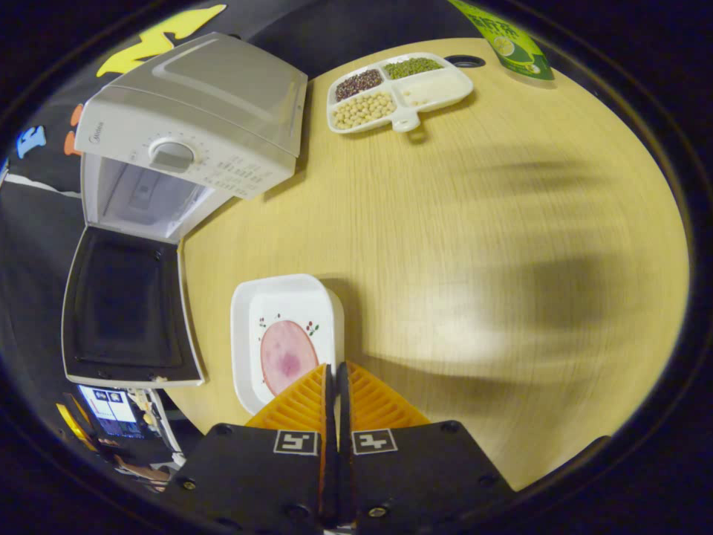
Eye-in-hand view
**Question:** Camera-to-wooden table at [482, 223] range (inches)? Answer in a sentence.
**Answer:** From where the picture was taken, the wooden table at [482, 223] is about 5.3 inches away.

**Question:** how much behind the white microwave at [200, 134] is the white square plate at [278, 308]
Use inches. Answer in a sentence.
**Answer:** The distance from the camera to the white square plate at [278, 308] minus the distance to the white microwave at [200, 134] comes out to 2.9 inches.

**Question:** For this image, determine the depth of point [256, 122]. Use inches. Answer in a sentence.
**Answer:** Relative to the camera, point [256, 122] sits at a depth of 6.9 inches.

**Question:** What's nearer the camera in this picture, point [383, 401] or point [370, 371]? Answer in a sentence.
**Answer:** Looking at point [383, 401] and point [370, 371], the camera sits closer to point [383, 401].

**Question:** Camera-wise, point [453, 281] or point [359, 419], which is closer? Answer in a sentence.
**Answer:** Between point [453, 281] and point [359, 419], the lens is nearest to point [359, 419].

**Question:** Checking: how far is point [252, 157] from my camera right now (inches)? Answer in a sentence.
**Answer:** Point [252, 157] lies at roughly 6.8 inches from the camera.

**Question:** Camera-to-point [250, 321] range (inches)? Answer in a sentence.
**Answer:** In camera coordinates, point [250, 321] has a depth of 8.7 inches.

